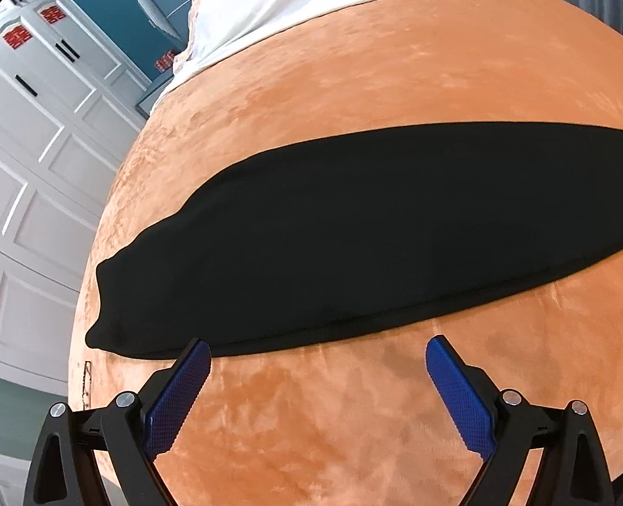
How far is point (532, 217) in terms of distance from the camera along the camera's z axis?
167 millimetres

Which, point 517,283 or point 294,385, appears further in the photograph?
point 294,385

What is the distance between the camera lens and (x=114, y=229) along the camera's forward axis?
499 millimetres

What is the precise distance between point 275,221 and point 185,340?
0.507 ft

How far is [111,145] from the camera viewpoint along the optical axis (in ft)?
3.950

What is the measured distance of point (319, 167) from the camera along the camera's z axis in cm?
26.8

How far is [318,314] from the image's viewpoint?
0.211 m

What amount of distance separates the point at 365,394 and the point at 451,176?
0.623 feet

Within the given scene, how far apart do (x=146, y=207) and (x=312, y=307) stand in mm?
429

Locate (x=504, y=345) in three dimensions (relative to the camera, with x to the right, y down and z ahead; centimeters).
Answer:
(13.5, 6.4, 15.1)

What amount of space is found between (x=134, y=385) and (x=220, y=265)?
0.215 meters

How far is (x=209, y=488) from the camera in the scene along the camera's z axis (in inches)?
7.21

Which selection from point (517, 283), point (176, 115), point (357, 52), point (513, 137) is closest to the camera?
point (517, 283)

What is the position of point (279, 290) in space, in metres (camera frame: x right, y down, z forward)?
(-0.027, 0.032, 0.232)

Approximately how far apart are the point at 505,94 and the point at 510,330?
292 millimetres

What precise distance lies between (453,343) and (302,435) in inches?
5.28

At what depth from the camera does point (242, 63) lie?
0.646 m

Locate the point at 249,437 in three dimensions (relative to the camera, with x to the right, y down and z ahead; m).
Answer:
(-0.055, 0.158, 0.195)

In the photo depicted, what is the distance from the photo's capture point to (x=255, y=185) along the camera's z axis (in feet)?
0.957

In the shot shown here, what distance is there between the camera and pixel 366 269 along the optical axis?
0.209 m

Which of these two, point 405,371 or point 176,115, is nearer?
point 405,371

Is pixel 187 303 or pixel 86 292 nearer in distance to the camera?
pixel 187 303

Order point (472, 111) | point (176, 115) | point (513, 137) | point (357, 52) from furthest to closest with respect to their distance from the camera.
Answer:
1. point (176, 115)
2. point (357, 52)
3. point (472, 111)
4. point (513, 137)
